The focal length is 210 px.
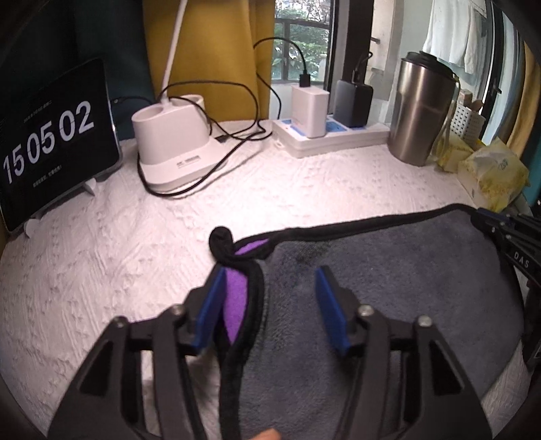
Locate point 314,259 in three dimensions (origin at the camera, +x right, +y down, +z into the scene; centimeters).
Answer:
(3.1, 2.7, 13.6)

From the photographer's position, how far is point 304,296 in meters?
0.118

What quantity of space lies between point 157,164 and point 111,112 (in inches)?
4.39

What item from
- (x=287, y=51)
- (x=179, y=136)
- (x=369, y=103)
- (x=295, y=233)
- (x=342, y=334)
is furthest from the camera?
(x=287, y=51)

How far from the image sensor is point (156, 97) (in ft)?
0.753

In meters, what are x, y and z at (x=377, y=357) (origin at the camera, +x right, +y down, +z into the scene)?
(0.035, 0.045, 0.049)

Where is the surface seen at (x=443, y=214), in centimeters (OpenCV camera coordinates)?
(19.8, -0.5, 17.4)

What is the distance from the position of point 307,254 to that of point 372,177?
0.515 ft

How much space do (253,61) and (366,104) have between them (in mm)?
166

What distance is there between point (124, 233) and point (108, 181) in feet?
0.368

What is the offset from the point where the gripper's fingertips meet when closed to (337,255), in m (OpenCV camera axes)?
(0.050, -0.009, 0.011)

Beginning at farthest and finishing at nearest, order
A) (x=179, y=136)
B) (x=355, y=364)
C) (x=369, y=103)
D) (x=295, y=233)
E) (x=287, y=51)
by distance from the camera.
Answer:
(x=287, y=51), (x=369, y=103), (x=179, y=136), (x=295, y=233), (x=355, y=364)

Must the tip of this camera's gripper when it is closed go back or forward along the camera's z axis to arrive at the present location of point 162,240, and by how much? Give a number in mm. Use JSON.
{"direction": "forward", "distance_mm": 26}

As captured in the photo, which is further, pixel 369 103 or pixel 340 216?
pixel 369 103

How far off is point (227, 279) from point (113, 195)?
0.179 metres

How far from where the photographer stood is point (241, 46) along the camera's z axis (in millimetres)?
184

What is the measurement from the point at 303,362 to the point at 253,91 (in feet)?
0.964

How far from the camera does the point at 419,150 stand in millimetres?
234

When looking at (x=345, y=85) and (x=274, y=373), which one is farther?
(x=345, y=85)

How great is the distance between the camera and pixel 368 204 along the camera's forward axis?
0.637 feet

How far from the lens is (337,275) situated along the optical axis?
13.1cm

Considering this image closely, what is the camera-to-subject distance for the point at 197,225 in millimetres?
170

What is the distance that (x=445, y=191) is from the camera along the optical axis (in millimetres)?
217

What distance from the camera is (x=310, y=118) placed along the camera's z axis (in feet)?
0.712

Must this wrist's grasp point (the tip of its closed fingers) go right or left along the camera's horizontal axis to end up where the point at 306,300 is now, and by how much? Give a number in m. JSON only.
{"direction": "right", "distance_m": 0.023}

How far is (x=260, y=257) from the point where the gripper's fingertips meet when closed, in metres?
0.013

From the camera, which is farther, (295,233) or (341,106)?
(341,106)
